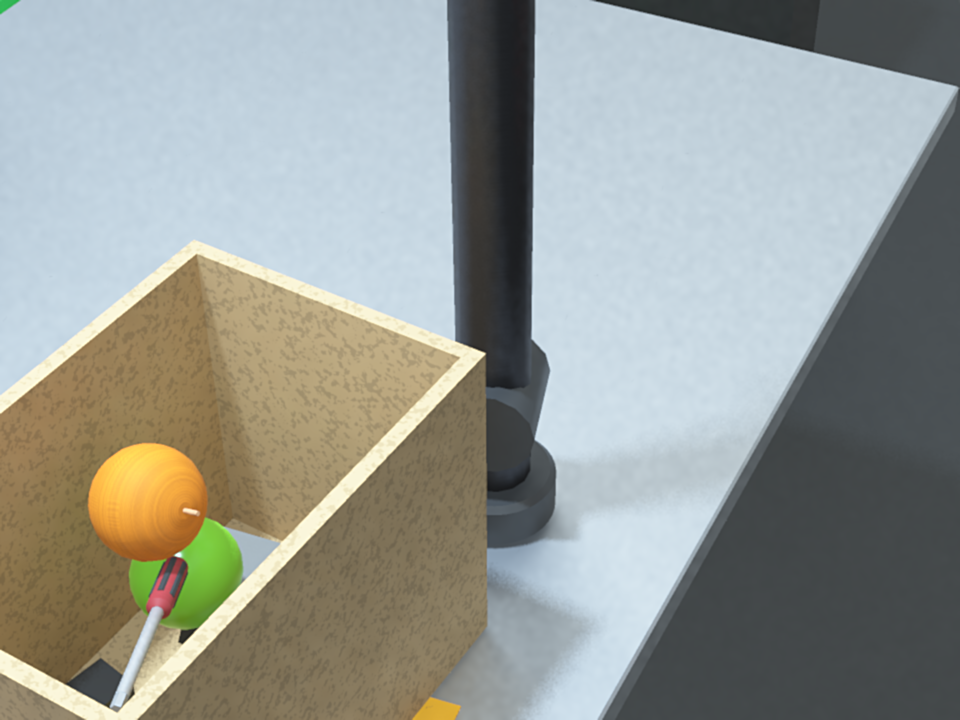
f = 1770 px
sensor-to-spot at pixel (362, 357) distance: 99.7 centimeters.
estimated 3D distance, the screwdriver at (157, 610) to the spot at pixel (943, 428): 176.7 centimeters.
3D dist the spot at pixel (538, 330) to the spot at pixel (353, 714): 42.9 centimeters.
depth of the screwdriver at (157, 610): 90.8 centimeters.
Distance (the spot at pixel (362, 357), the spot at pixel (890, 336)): 176.9 centimeters.
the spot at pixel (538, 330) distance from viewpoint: 131.9 centimeters.
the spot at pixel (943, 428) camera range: 247.6 centimeters.
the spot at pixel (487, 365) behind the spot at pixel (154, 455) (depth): 14.5 centimeters.
